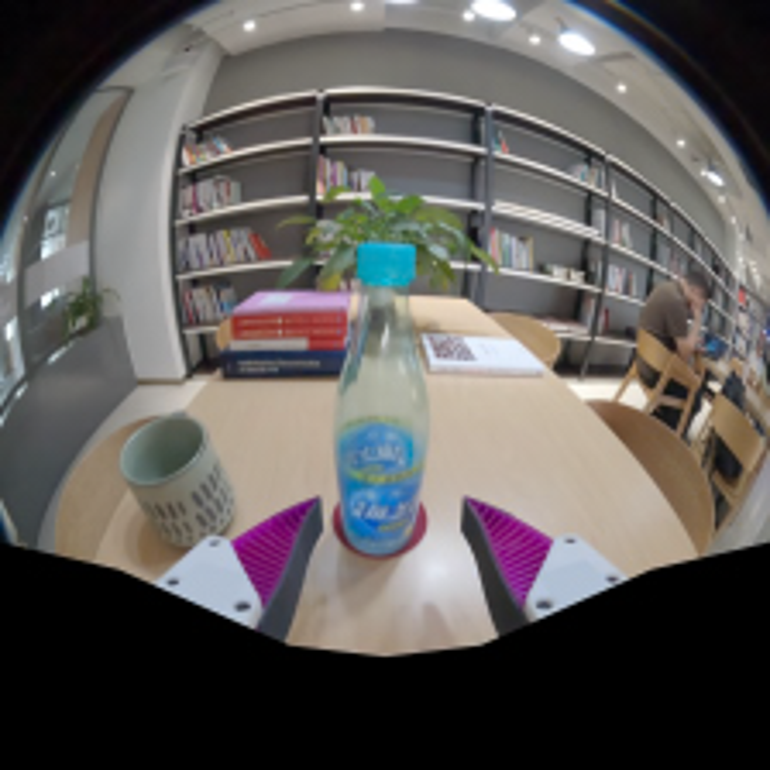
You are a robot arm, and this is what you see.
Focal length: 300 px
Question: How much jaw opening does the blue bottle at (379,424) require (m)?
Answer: I'd say 0.049 m.

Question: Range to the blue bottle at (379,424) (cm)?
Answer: The blue bottle at (379,424) sits about 16.3 cm away.

